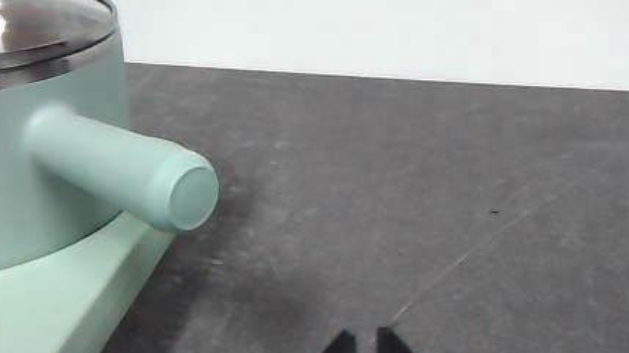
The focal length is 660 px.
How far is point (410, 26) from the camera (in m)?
0.685
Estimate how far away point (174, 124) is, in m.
0.584
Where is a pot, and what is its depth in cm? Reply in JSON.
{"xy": [12, 153], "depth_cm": 26.8}
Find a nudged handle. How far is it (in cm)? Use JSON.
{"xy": [149, 175], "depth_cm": 23.4}
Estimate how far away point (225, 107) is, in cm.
62.5
